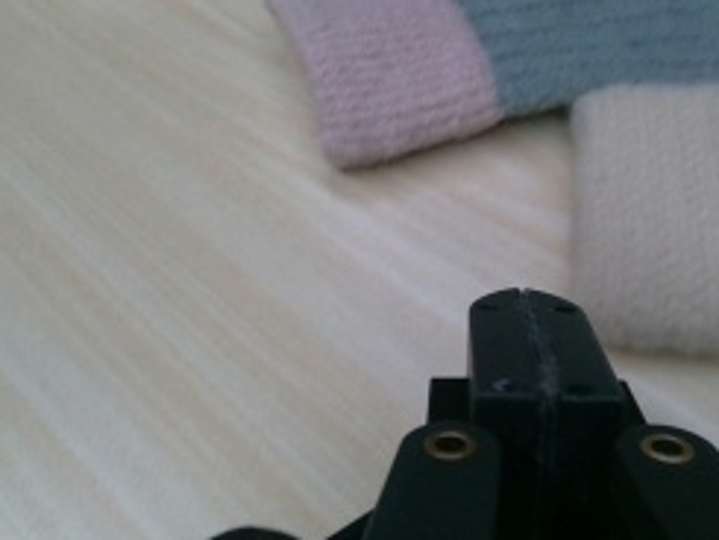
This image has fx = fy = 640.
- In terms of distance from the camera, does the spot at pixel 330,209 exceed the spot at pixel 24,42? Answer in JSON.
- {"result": false}
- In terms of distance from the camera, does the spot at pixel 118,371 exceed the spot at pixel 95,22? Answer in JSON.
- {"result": false}
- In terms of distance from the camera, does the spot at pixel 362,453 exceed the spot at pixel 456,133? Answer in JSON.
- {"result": false}
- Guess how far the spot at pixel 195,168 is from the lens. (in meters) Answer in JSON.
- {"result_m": 0.200}
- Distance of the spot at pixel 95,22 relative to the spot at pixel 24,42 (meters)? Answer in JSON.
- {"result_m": 0.024}
